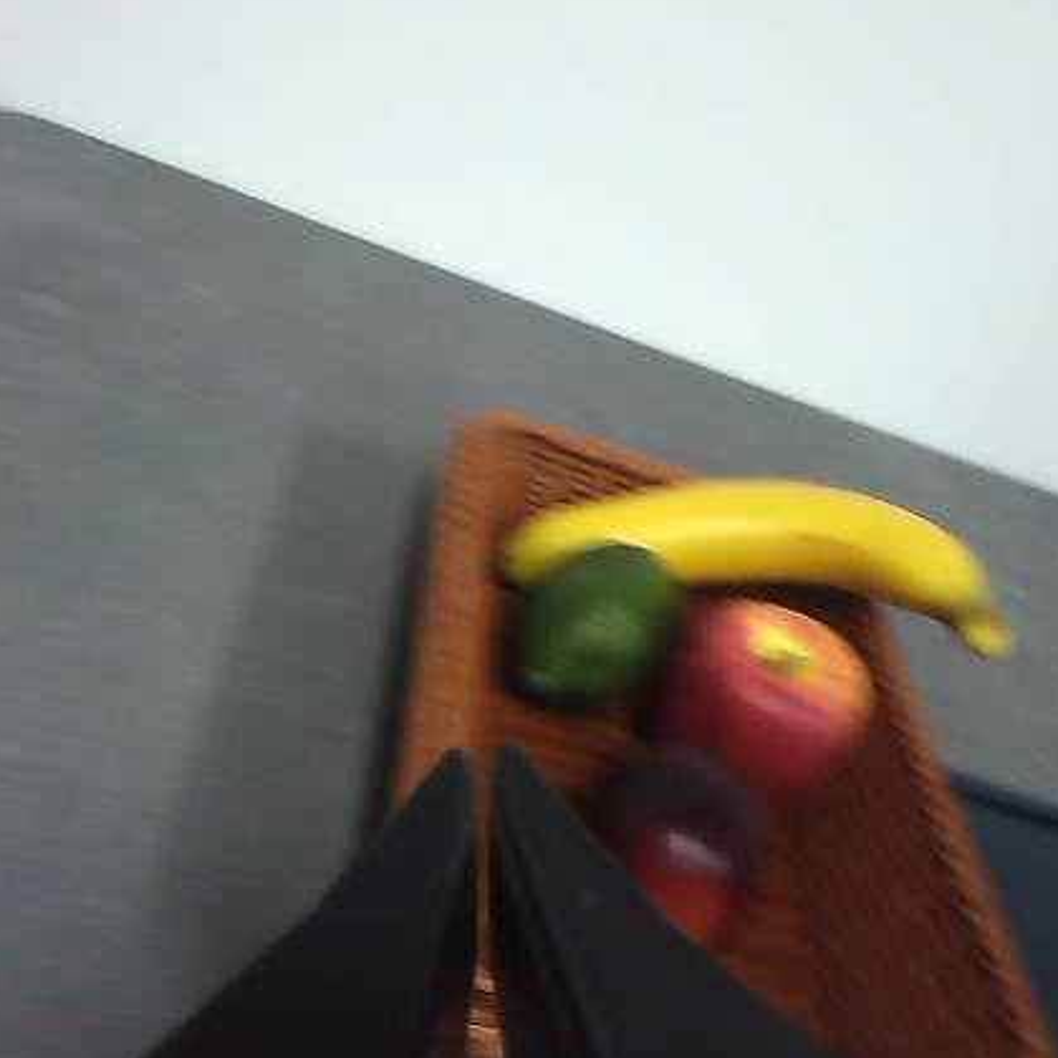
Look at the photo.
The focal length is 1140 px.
Suppose the image is cut in two down the middle and only the right piece is saved. Is the yellow banana in the saved piece? Return JSON.
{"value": "yes"}
If this photo were flipped top-to-bottom, on which side of centre would the basket @ (872, 933) be: right or left? Return JSON.
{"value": "right"}
Starting from the centre of the picture, which direction leads away from the yellow banana, left or right? Return JSON.
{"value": "left"}
